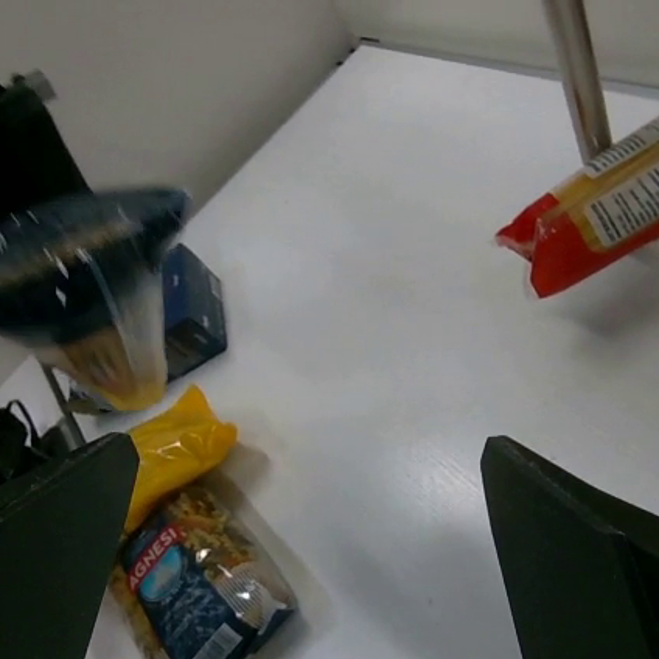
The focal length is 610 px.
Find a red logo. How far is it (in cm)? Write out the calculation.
Location: (170, 535)
Opposite edges: (129, 579), (179, 527)
Span in the image = sqrt((179 - 129)^2 + (579 - 527)^2) = 72 px
Real span: about 6.4 cm
Distance from the camera = focal length * real span / span in the image = 610 * 6.4 / 72 = 54.2 cm
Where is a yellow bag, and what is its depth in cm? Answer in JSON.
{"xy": [181, 443], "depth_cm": 58.6}
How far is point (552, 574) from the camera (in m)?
0.104
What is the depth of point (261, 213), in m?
0.854
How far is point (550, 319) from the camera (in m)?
0.538
